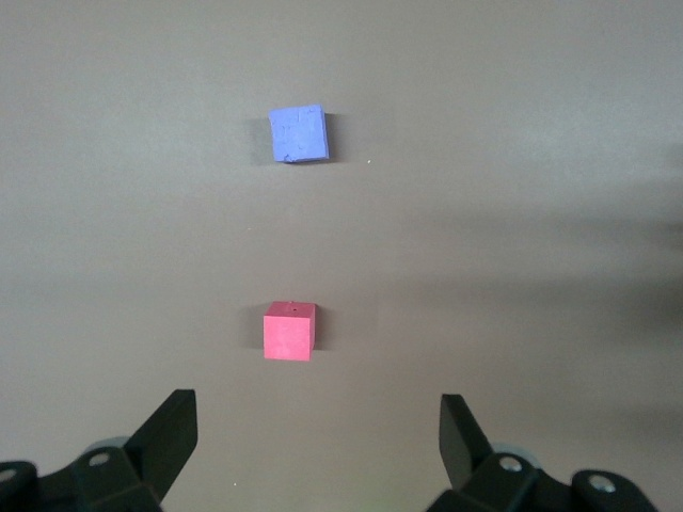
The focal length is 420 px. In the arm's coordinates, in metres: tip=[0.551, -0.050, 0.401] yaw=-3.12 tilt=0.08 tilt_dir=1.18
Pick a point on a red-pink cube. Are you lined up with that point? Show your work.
Red-pink cube: at (288, 320)
Spot straight below the gripper: (347, 258)
Gap right in the image ≈ -0.074 m
Gap up in the image ≈ -0.070 m
Image right, in the arm's axes = (cos(yaw), sin(yaw)) = (cos(-3.12), sin(-3.12)) = (-1.000, -0.022)
Image up, in the arm's axes = (-sin(yaw), cos(yaw)) = (0.022, -1.000)
Move = gap right * image right + gap up * image up = -0.074 * (-1.000, -0.022) + (-0.070) * (0.022, -1.000) = (0.072, 0.072) m
Goal = tip + move = (0.551, -0.050) + (0.072, 0.072) = (0.623, 0.022) m
Length of the move = sqrt(0.072^2 + 0.072^2) = 0.102 m
Lined up (within 0.02 m)? 0.102 >= 0.02, so no
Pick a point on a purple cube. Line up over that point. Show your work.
Purple cube: at (300, 133)
Spot straight below the gripper: (347, 258)
Gap right in the image ≈ -0.049 m
Gap up in the image ≈ 0.156 m
Image right, in the arm's axes = (cos(yaw), sin(yaw)) = (cos(-3.12), sin(-3.12)) = (-1.000, -0.022)
Image up, in the arm's axes = (-sin(yaw), cos(yaw)) = (0.022, -1.000)
Move = gap right * image right + gap up * image up = -0.049 * (-1.000, -0.022) + 0.156 * (0.022, -1.000) = (0.052, -0.155) m
Goal = tip + move = (0.551, -0.050) + (0.052, -0.155) = (0.603, -0.205) m
Length of the move = sqrt(0.052^2 + (-0.155)^2) = 0.163 m
Lined up before moving (within 0.02 m)? 0.163 >= 0.02, so no
